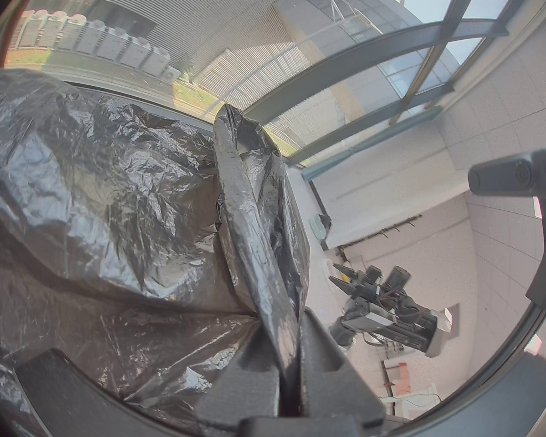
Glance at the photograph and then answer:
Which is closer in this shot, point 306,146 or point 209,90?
point 209,90

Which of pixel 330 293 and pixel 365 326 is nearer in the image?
pixel 365 326

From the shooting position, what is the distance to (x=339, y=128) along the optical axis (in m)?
2.191

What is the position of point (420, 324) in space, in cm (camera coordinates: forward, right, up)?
(34.0, 42.0, -31.0)

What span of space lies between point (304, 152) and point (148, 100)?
2166 millimetres

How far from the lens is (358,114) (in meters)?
2.028

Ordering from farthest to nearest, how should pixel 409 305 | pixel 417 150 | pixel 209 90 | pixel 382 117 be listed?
1. pixel 417 150
2. pixel 382 117
3. pixel 209 90
4. pixel 409 305

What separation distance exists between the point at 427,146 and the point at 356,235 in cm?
229.9

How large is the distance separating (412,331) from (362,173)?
3231mm

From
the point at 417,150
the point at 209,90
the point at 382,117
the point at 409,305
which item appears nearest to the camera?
the point at 409,305

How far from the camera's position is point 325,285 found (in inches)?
78.09

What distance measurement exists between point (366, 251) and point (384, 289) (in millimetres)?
3328

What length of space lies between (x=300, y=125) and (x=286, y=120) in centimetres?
30.4

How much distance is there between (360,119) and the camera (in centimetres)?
205.2

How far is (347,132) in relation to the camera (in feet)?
7.176

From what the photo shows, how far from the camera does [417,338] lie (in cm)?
33.1

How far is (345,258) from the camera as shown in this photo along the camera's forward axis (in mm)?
3465

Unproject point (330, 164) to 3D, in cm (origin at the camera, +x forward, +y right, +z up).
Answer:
(302.4, 107.6, 102.5)

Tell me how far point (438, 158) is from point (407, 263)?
6.938ft

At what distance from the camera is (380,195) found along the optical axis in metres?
2.885

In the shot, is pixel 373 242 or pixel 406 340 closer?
pixel 406 340

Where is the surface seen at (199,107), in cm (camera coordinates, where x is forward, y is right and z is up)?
(90.4, -46.0, 67.8)

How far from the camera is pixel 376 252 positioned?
10.278 feet
